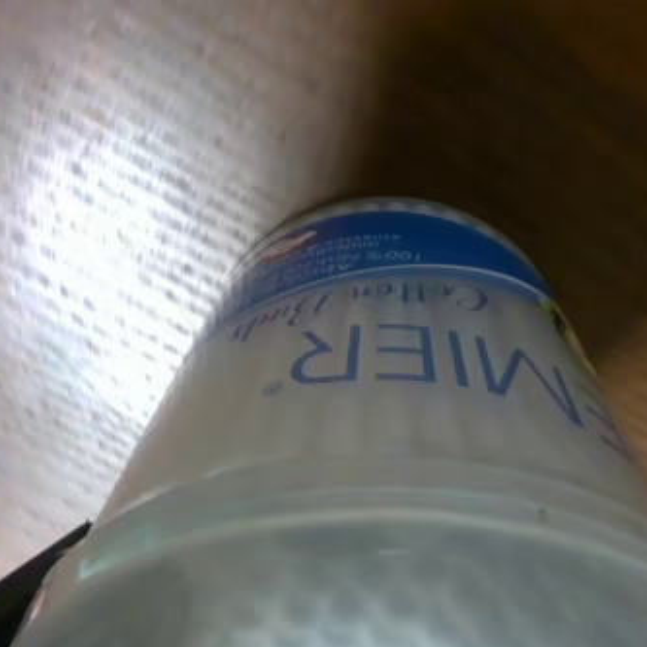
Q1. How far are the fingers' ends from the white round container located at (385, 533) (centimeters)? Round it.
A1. About 4 cm.

